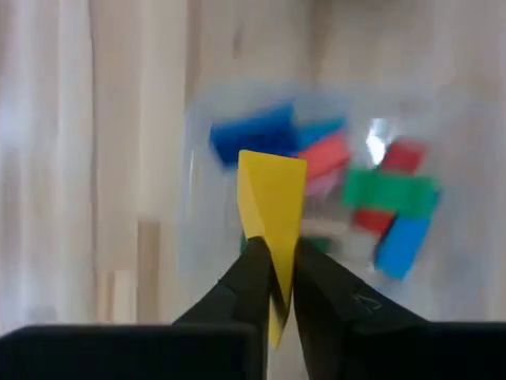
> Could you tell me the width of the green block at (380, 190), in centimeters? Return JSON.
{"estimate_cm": 2.9}
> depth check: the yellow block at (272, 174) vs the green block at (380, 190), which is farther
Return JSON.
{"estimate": "green block"}
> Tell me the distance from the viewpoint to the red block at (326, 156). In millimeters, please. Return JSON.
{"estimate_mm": 264}
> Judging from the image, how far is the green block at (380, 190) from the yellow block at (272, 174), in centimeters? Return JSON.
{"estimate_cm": 16.5}
